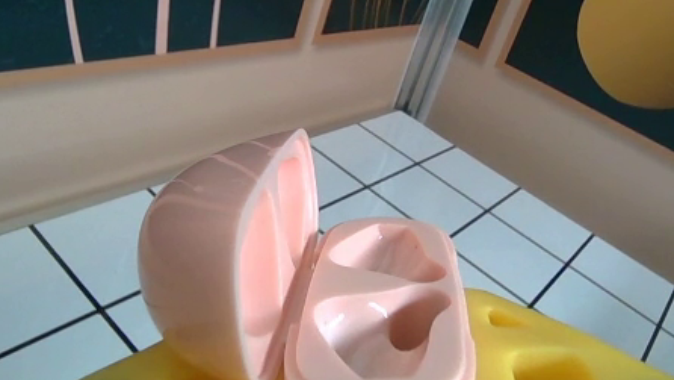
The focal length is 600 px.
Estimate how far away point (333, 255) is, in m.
0.087
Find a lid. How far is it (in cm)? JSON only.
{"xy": [228, 235], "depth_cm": 6.7}
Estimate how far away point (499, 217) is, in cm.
66.3
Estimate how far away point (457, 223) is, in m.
0.627
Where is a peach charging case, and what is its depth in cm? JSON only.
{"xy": [360, 306], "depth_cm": 7.5}
